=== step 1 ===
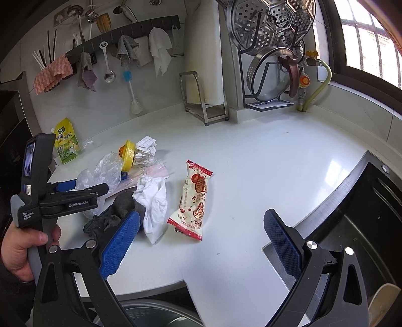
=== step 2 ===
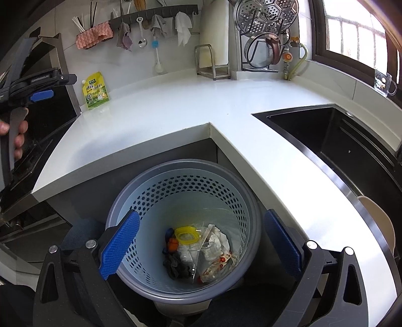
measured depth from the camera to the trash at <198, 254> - 15 inches
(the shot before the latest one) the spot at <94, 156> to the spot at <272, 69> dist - 25 inches
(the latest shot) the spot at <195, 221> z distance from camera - 18 inches
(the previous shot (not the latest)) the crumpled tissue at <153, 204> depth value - 8 inches
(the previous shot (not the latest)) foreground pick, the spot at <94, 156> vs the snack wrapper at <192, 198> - the snack wrapper at <192, 198>
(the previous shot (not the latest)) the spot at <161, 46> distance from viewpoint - 15 inches
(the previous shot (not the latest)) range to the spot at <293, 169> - 10 inches
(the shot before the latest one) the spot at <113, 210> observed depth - 8 inches
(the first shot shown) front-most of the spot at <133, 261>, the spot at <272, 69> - the spot at <133, 261>
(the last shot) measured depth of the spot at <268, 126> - 10 inches
